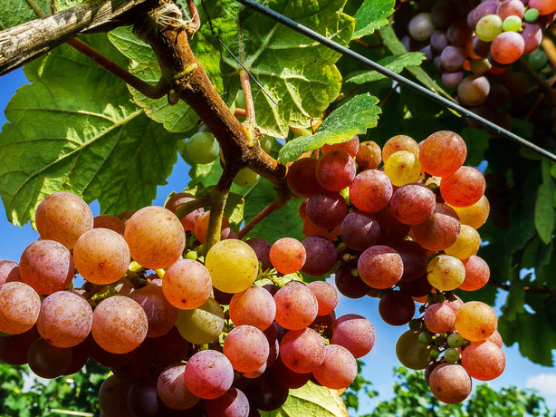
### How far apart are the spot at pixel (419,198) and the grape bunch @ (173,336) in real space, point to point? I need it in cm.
8.3

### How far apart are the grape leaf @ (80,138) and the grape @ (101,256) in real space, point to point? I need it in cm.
9.6

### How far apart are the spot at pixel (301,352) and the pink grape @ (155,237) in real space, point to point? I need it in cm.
5.3

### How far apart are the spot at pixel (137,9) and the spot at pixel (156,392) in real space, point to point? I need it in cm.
10.0

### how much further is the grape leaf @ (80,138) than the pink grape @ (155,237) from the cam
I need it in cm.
7.4

